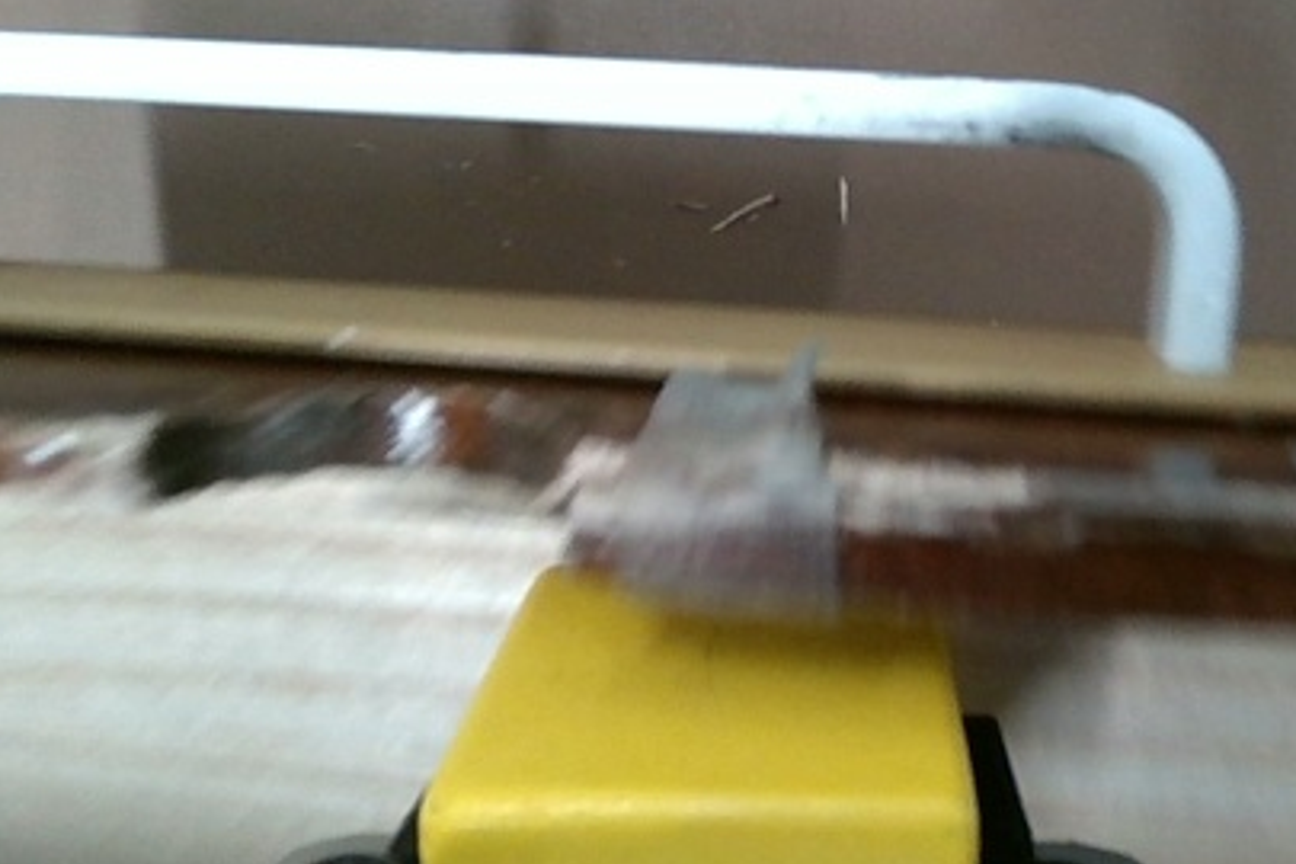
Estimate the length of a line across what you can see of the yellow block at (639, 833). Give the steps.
Actual size ≈ 4.9 cm
Edges: (420, 833), (974, 833)
Apparent size = 974 - 420 = 554 px
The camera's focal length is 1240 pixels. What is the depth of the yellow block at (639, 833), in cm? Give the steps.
Depth = focal length × actual size / apparent size = 1240 × 4.9 / 554 = 11.0 cm
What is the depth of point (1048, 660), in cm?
17.7
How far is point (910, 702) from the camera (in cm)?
12.4
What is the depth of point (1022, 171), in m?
0.290
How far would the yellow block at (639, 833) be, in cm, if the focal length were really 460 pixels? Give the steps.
Depth = focal length × actual size / apparent size = 460 × 4.9 / 554 = 4.1 cm
